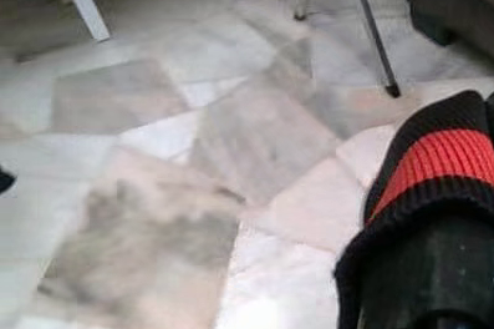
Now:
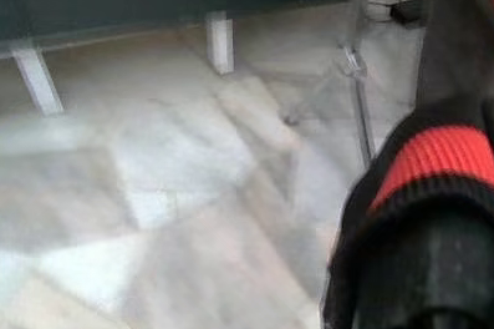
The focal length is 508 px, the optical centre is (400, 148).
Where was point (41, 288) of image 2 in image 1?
[126, 154]
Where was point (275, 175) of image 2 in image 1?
[294, 57]
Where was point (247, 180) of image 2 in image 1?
[271, 63]
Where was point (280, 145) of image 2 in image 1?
[294, 35]
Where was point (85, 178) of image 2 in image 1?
[140, 80]
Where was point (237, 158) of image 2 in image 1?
[259, 50]
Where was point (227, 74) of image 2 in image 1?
out of view
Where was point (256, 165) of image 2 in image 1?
[277, 52]
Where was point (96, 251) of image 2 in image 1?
[161, 126]
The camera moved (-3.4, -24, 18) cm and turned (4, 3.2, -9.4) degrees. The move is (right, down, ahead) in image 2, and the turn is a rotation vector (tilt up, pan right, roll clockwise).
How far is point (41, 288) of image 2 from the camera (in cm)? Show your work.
Same point in image 1: (126, 154)
Lens distortion: too large to triangulate
Depth ≈ 81.1 cm
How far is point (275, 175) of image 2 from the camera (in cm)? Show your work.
Same point in image 1: (294, 57)
Lens distortion: small
Corrected for the turn = (294, 57) rotated by (-4, -3.2, 9.4) degrees = (279, 74)
Parallax in y = 74 - 175 = -101 px
Pixels from centre = 74 - 148 = -74 px
Depth = (focal length × move down - pixels from centre × move ahead) / parallax = (508 × (-24) - (-74) × 18) / (-101) = (-12192 - (-1332)) / (-101) = -10860 / (-101) = 107.5 cm
